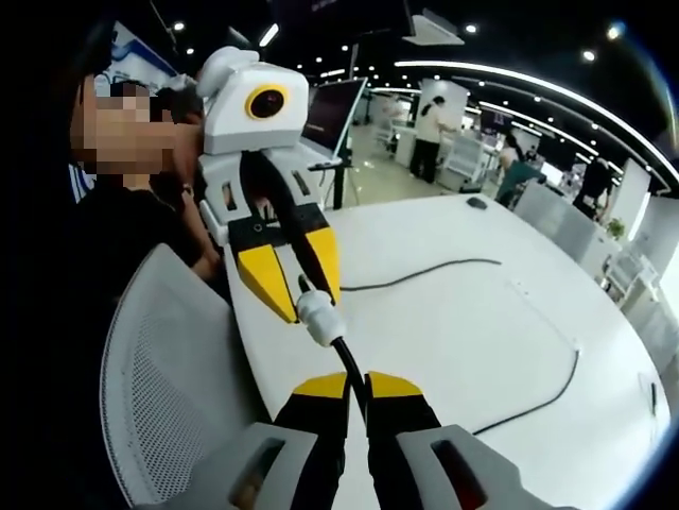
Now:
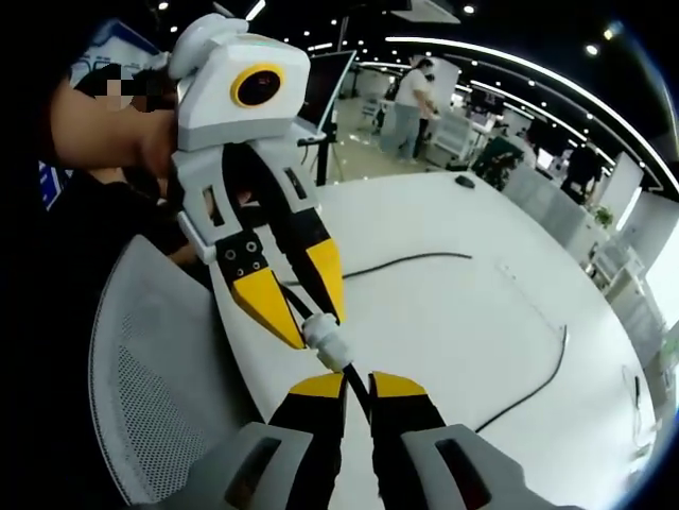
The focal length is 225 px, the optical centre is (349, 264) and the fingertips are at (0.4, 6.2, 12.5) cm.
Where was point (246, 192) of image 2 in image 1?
[263, 198]
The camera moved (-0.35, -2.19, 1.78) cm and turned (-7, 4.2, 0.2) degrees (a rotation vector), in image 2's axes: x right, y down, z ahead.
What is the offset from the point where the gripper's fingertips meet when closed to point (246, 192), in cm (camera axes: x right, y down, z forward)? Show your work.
Match in image 1: (263, 198)
Lens distortion: too large to triangulate
Depth by eye ≈ 14.5 cm
Right of the camera ≈ -7.5 cm
Down from the camera ≈ -5.2 cm
From the fingertips = (right, down, depth) − fingertips = (-7.5, -5.2, 14.5) − (0.4, 6.2, 12.5) = (-7.9, -11.4, 2.0) cm
Between the fingers? no
